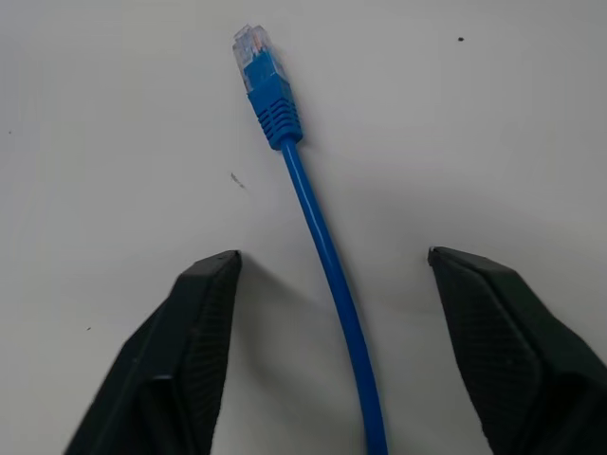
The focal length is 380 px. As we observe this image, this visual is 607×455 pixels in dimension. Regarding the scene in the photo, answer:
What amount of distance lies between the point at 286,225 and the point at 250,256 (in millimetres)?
14

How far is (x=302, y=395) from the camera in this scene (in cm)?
9.7

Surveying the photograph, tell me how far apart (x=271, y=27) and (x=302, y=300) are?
0.304 feet

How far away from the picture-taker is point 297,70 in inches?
4.81

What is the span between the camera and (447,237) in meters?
0.103

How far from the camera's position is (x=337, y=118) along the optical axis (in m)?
0.116

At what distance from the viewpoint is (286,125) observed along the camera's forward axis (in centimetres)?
10.6

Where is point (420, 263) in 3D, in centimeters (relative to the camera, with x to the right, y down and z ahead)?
(3.3, 1.0, 10.2)

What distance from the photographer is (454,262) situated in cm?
8.5

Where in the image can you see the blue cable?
(323,237)

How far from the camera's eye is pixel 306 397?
97 millimetres

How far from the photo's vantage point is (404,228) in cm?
10.4

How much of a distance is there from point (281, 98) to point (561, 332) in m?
0.087

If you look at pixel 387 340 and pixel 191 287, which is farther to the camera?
pixel 387 340

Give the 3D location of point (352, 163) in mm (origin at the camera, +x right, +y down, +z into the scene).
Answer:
(16, -19, 110)

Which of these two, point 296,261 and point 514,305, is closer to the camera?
point 514,305

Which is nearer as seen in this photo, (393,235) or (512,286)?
(512,286)
